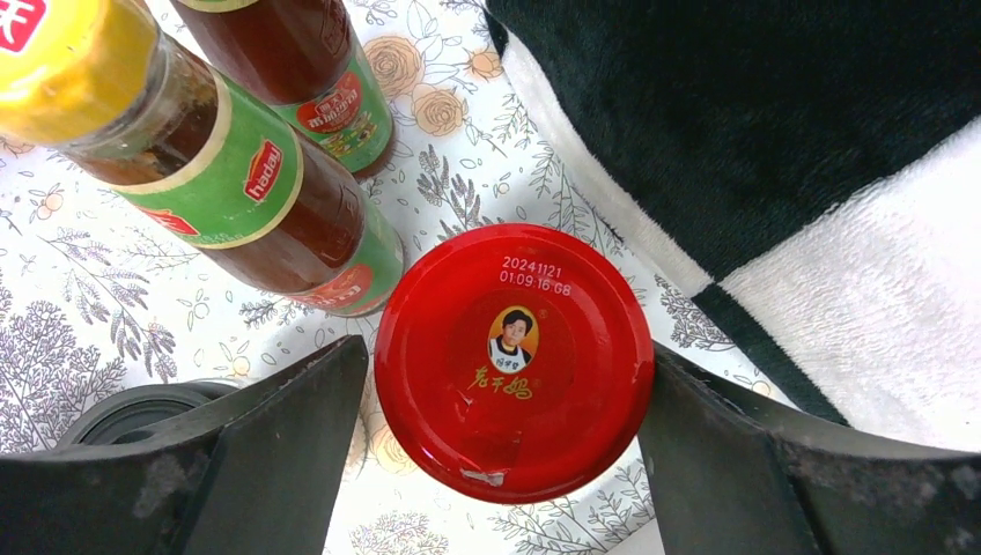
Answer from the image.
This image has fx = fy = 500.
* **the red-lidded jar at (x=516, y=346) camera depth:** 116 millimeters
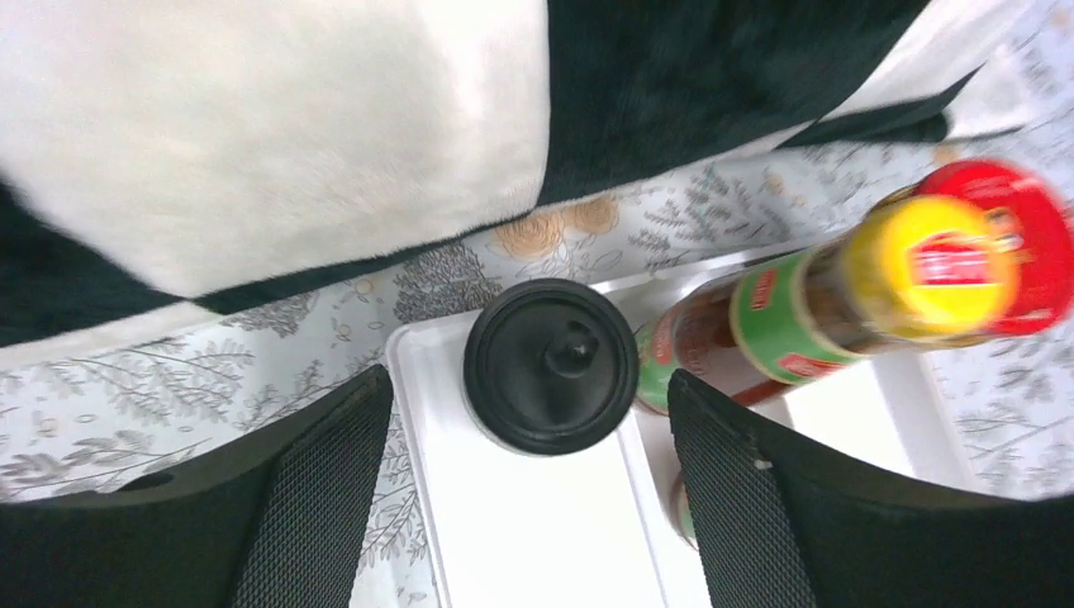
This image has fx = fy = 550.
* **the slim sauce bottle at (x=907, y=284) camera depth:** 116 millimeters
